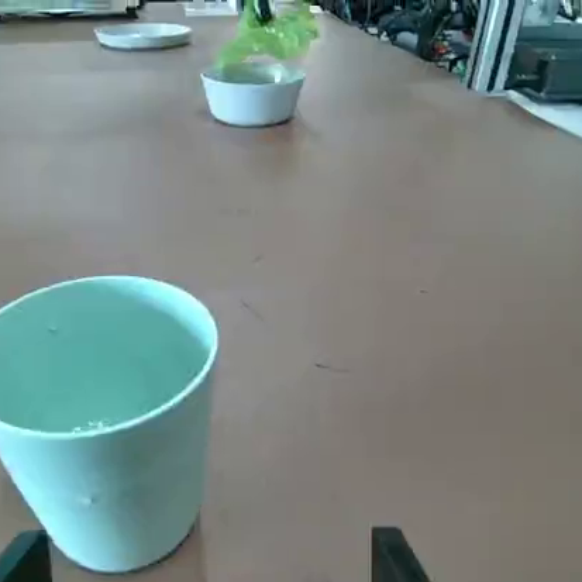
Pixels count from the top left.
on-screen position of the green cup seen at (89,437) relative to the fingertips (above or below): Above.
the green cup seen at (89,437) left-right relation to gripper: Left.
